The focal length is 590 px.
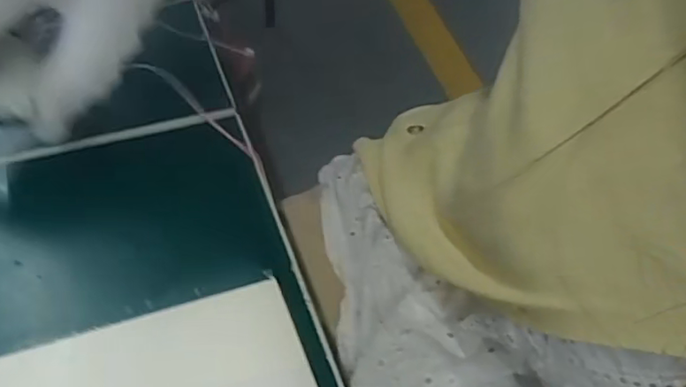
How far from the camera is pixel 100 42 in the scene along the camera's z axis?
219mm

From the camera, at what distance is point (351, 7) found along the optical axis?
1412mm

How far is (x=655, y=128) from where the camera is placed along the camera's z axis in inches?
8.18

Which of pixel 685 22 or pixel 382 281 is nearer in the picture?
pixel 685 22

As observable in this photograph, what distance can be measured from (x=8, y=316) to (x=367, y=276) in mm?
226

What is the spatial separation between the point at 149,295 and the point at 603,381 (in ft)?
0.613

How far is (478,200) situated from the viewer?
27.8 centimetres

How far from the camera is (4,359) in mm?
210

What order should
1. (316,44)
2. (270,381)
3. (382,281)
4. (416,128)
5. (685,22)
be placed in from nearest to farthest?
(685,22), (270,381), (382,281), (416,128), (316,44)

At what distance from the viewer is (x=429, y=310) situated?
358mm

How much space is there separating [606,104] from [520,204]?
0.051 m

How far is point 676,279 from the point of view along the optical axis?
0.694 feet

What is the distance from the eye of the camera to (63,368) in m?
0.213

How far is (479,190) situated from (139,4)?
0.164 m

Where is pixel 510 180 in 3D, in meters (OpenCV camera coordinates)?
(0.066, -0.004, 0.254)

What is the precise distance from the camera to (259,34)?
1.352m

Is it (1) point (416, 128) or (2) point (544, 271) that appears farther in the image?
(1) point (416, 128)

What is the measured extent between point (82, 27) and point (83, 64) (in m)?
0.014

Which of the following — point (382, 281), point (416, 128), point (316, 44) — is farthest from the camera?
point (316, 44)

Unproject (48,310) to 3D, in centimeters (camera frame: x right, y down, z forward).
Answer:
(-12.2, 4.8, 22.5)

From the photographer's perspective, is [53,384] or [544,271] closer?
[53,384]

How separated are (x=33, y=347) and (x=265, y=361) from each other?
0.094m

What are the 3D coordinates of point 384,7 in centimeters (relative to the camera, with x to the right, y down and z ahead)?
(8.5, -42.6, 143.3)
